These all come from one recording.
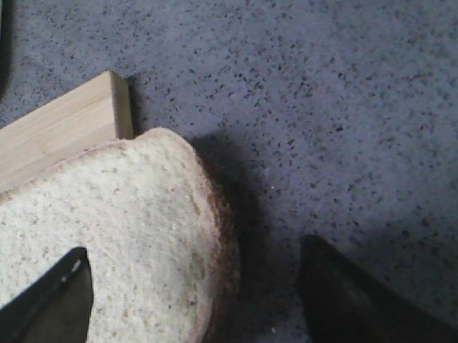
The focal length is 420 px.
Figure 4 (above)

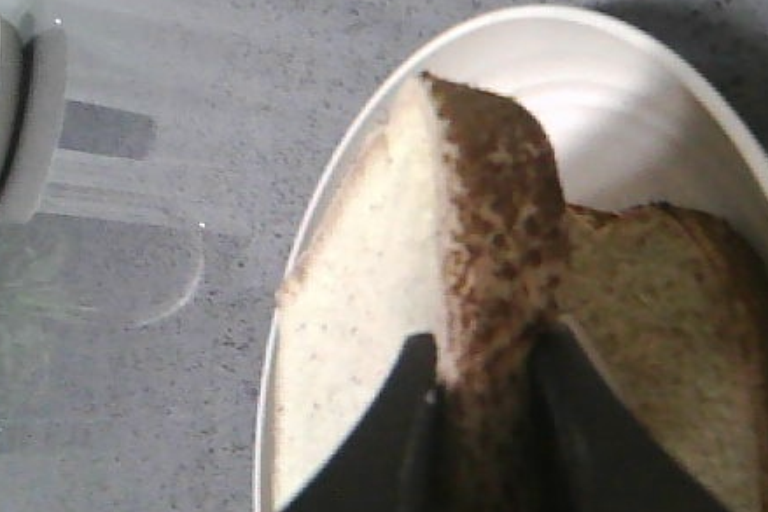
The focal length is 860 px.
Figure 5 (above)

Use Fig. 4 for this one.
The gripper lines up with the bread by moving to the left.
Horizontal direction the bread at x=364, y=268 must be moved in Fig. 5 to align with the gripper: right.
